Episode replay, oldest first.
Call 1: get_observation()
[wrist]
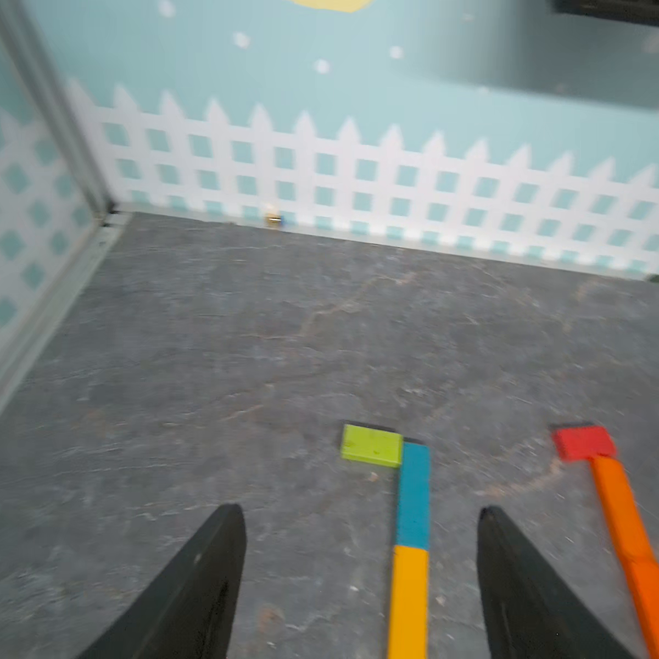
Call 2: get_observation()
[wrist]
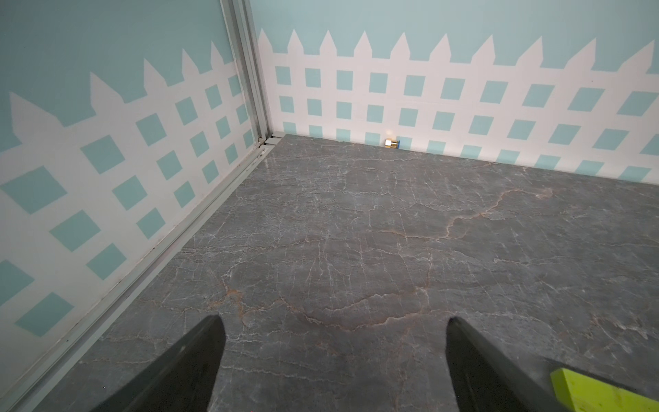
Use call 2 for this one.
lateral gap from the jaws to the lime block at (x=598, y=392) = 18 cm right.
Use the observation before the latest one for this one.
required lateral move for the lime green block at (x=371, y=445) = Right.
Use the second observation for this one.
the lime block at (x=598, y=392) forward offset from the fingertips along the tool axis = 2 cm.
